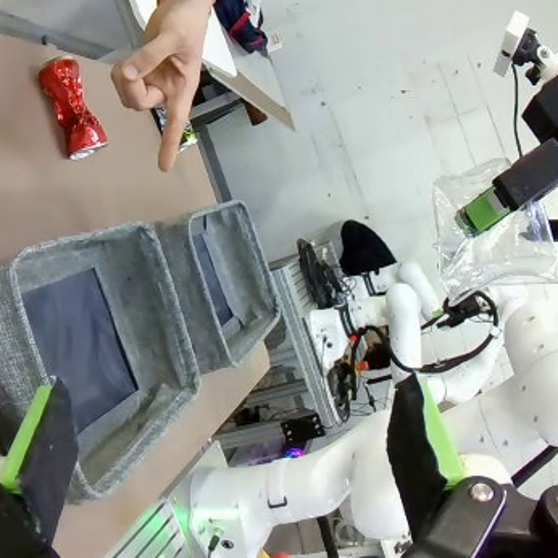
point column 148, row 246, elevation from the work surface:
7 cm
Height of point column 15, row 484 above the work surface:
30 cm
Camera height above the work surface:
39 cm
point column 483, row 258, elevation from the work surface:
42 cm
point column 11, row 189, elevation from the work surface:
0 cm
